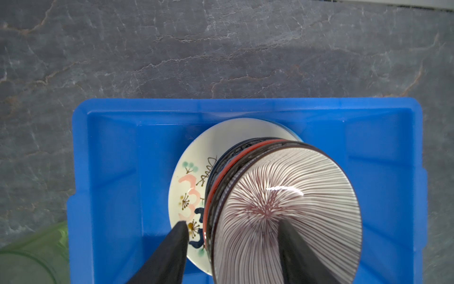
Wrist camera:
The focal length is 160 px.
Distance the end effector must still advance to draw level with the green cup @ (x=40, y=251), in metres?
around 0.069 m

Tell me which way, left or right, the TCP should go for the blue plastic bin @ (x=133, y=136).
left

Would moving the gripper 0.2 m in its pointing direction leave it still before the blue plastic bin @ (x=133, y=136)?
no

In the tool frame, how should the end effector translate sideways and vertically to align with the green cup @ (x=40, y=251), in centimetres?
left by 24.9 cm, then down by 13.1 cm

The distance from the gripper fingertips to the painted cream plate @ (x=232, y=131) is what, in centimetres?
around 12.9 cm

